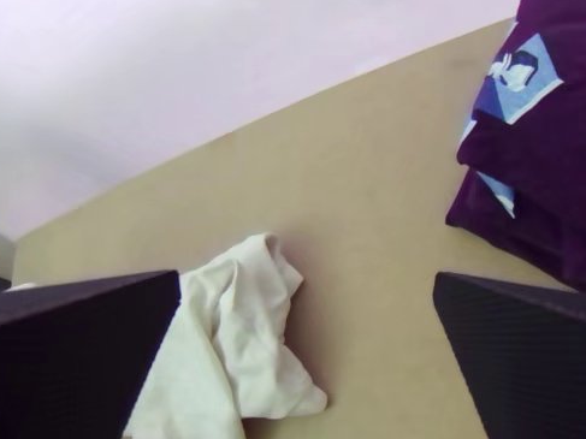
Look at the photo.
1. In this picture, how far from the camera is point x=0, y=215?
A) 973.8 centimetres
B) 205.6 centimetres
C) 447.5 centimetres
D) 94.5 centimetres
D
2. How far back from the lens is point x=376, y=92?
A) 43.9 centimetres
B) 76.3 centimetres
A
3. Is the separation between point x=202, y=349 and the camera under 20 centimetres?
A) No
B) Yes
A
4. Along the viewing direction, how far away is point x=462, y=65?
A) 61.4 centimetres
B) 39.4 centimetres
B
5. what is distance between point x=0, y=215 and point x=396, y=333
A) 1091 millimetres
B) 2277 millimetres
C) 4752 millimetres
A
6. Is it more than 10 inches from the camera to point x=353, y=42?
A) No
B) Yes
B
